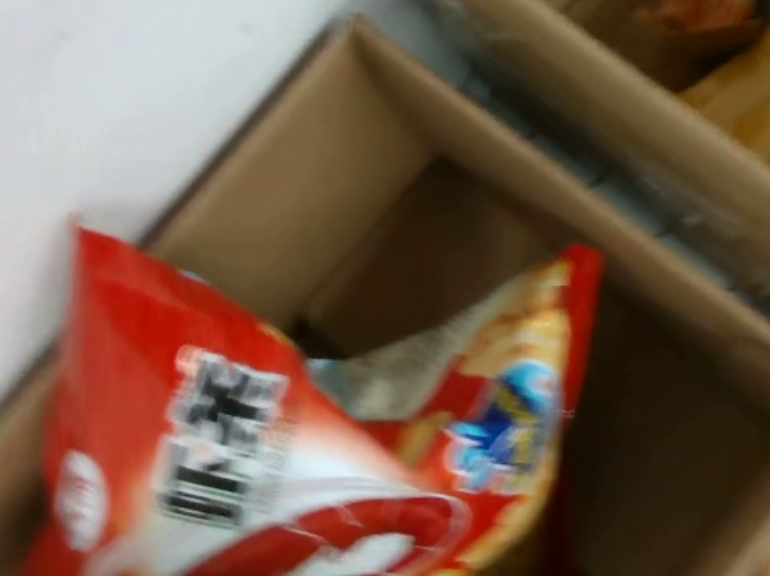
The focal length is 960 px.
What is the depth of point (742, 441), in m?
0.41
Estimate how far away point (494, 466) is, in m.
0.31
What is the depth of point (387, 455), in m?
0.30
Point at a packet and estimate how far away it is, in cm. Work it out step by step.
Location: (200, 458)
Edge pixels: (53, 403), (563, 421)
Size in pixels = √((563 - 53)² + (421 - 403)²) = 510 px
True size ≈ 16.5 cm
Depth = focal length · true size / size in pixels = 960 · 16.5 / 510 = 31.1 cm
